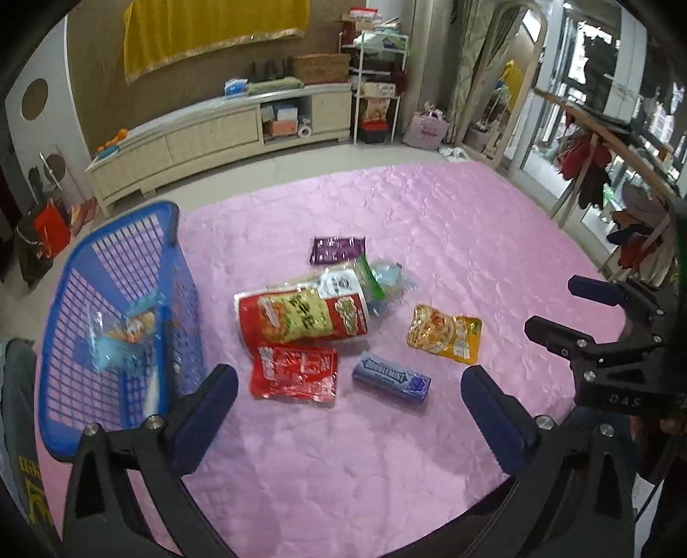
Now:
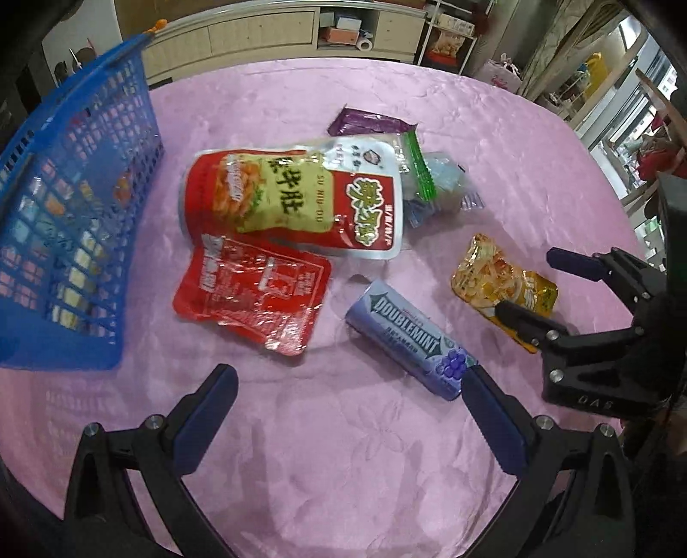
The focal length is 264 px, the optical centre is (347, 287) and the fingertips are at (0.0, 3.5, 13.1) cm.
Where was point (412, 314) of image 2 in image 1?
[386, 364]
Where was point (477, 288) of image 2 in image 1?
[423, 339]
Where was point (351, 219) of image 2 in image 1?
[342, 323]
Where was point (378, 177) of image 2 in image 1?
[350, 295]
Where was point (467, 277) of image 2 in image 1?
[416, 334]
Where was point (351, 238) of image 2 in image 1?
[344, 333]
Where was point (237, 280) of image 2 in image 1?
[287, 370]
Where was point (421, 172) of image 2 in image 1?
[373, 283]
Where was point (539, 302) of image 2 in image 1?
[469, 333]
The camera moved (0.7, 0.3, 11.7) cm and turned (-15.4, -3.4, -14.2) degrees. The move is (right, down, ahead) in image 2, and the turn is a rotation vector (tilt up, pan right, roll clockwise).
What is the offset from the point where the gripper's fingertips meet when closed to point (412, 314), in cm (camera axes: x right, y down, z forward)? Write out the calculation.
In image 1: (386, 364)
Lens distortion: small
Without the rotation = (386, 364) rotated by (15.4, 3.4, 14.2) degrees = (389, 301)
Disparity in x = 389 - 412 = -23 px
Pixels from centre = 389 - 347 = 42 px
Depth = (focal length * move right - pixels from centre * move ahead) / disparity = (264 * 0.7 - 42 * 11.7) / (-23) = (184.8 - 491.4) / (-23) = -306.6 / (-23) = 13.3 cm
Right of the camera = (x - centre x) * depth / focal length = (412 - 347) * 13.3 / 264 = 3.3 cm
Down from the camera = (y - centre y) * depth / focal length = (314 - 287) * 13.3 / 264 = 1.4 cm
Offset = (right, down, depth) - fingertips = (3.3, 1.4, 13.3) - (0.0, 3.5, 13.1) = (3.3, -2.1, 0.2) cm
Is that point where the fingertips would close? no
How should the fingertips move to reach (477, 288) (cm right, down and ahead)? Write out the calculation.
In image 1: (423, 339)
Lens distortion: too large to triangulate
Depth ~ 14.6 cm
Right of the camera ~ 7.9 cm
Down from the camera ~ 0.1 cm
Offset = (right, down, depth) - fingertips = (7.9, 0.1, 14.6) - (0.0, 3.5, 13.1) = (7.9, -3.4, 1.5) cm
Is that point where the fingertips would close? no
